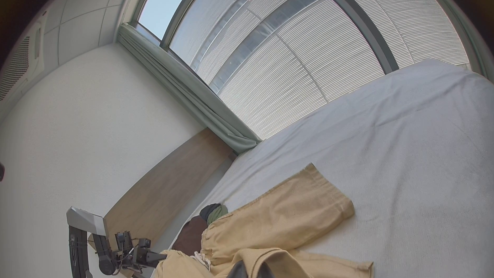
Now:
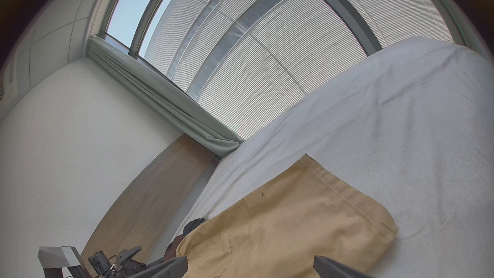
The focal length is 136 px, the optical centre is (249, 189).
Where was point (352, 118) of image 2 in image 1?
[352, 134]
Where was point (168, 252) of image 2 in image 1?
[184, 229]
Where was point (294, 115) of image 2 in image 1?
[308, 124]
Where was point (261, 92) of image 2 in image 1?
[282, 97]
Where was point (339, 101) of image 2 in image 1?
[347, 117]
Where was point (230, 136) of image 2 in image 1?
[248, 134]
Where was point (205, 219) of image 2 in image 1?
[222, 204]
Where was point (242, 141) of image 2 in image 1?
[260, 141]
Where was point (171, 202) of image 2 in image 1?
[189, 188]
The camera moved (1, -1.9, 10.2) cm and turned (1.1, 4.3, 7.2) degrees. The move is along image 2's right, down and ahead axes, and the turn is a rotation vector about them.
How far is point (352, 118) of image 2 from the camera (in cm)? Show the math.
In image 1: (352, 134)
Lens distortion: too large to triangulate
Depth by eye: about 27.8 cm
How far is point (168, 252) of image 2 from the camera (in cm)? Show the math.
In image 1: (184, 229)
Lens distortion: too large to triangulate
Depth by eye: about 50.3 cm
